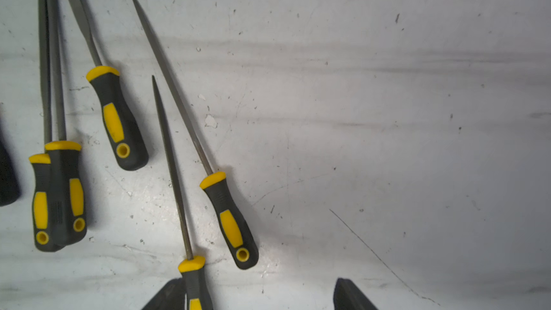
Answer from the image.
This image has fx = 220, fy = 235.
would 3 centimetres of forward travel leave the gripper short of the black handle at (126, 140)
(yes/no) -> yes
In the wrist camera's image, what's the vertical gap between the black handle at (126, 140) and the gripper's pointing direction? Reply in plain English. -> Just 4 centimetres up.
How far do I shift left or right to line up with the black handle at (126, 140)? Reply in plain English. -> I'd say 8 centimetres left.
